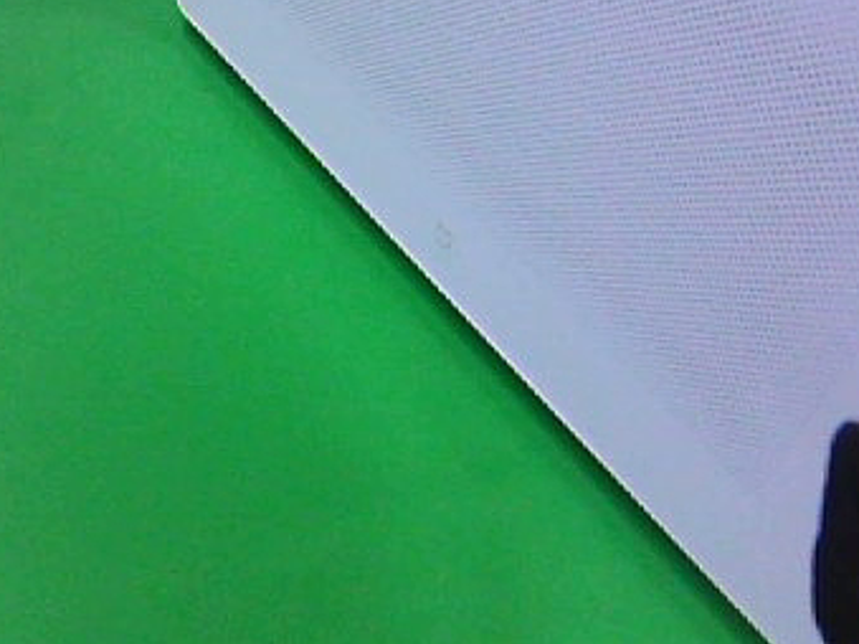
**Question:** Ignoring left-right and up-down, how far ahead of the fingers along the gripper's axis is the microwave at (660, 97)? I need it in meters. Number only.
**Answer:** 0.18

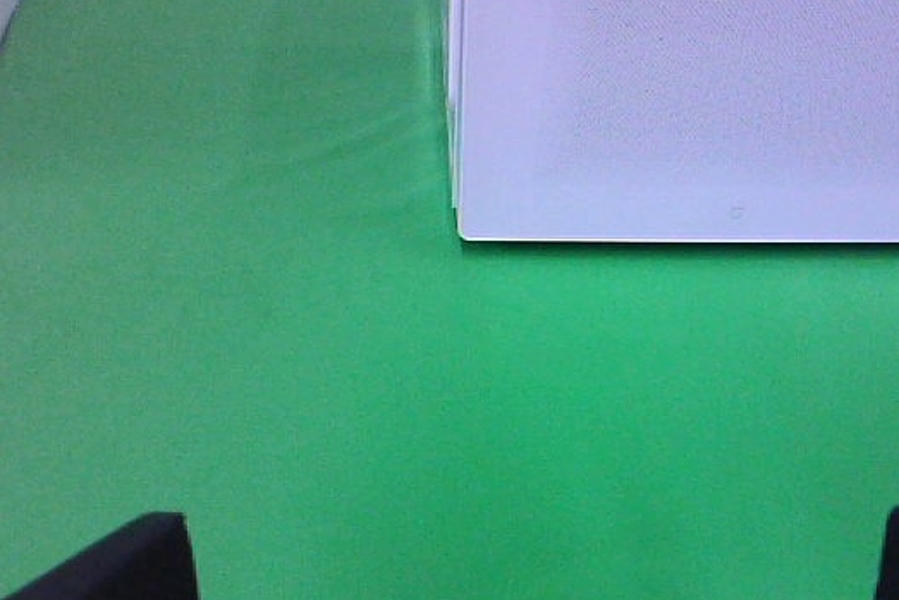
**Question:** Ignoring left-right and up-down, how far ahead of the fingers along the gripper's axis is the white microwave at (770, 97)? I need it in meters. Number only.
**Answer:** 0.36

